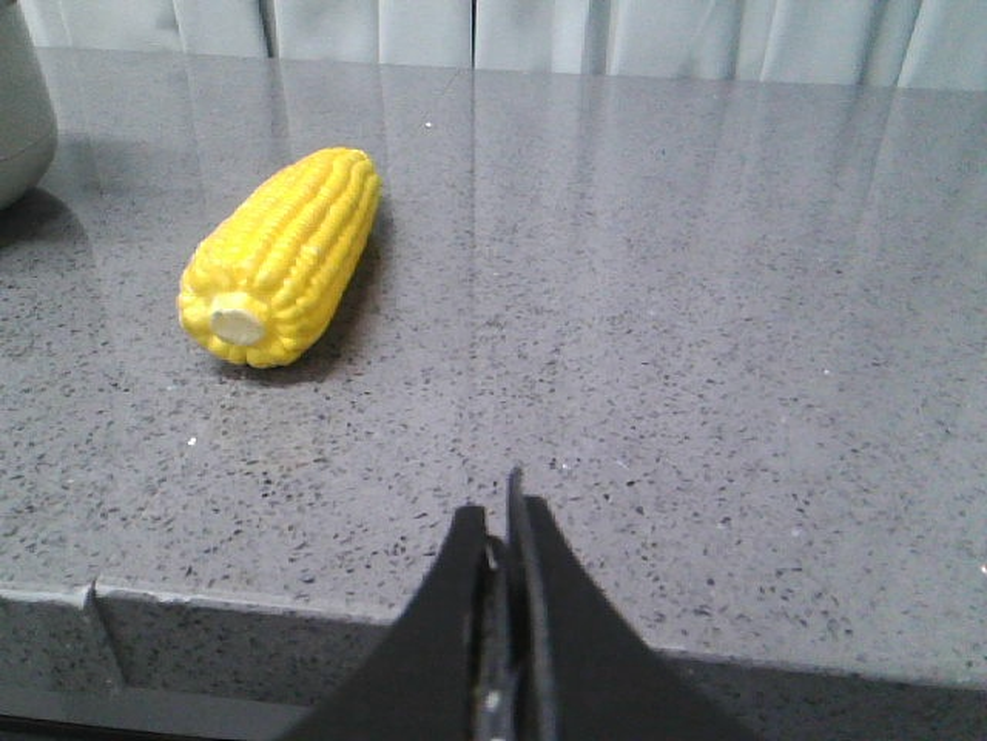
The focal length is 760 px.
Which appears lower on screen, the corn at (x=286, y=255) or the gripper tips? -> The gripper tips.
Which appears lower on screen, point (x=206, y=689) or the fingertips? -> Point (x=206, y=689).
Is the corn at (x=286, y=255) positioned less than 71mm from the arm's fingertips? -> No.
